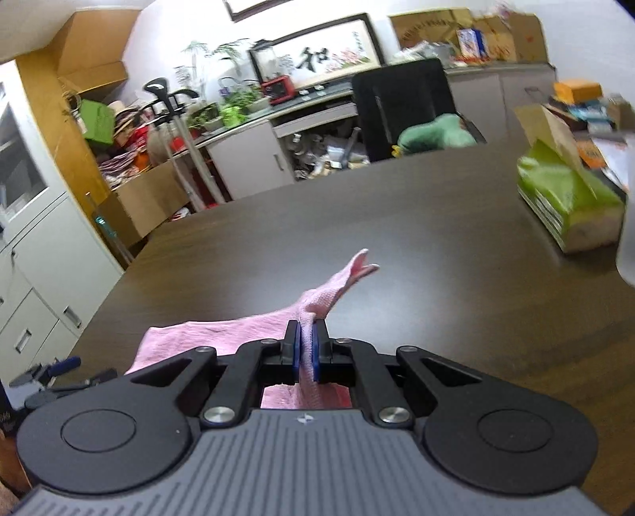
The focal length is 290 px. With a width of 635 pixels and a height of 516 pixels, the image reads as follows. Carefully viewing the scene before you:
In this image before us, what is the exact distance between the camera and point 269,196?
604mm

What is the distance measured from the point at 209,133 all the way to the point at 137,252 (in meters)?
0.864

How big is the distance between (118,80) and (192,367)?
8.784 ft

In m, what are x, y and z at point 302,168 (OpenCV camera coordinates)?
(-0.033, -0.528, 1.671)

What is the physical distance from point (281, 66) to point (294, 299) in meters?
1.805

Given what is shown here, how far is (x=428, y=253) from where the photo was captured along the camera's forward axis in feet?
1.022

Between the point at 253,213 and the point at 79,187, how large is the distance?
1.617 meters

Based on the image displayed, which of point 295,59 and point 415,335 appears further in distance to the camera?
point 295,59

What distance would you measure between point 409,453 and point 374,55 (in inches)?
82.98

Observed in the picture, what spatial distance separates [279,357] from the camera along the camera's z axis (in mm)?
93

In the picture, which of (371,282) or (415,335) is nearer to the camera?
(415,335)

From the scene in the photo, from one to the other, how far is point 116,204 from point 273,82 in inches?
46.44

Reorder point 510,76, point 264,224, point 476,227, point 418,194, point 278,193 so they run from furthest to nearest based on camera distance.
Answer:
point 510,76 > point 278,193 > point 264,224 > point 418,194 > point 476,227

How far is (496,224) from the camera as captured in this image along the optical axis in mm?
303

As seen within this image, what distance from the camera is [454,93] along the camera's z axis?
3.923 ft

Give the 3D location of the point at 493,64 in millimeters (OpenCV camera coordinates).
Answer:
(979, -1028, 1076)

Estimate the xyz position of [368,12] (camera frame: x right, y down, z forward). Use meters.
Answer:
(0.399, -1.630, 1.413)

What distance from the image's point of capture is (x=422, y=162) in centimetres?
49.5

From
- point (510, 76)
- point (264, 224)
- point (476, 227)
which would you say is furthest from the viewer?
point (510, 76)

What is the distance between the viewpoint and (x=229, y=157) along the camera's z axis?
161.3cm

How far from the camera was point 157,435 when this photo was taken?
1.80 inches

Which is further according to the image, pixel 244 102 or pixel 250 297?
pixel 244 102

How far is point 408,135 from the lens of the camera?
1.095 metres
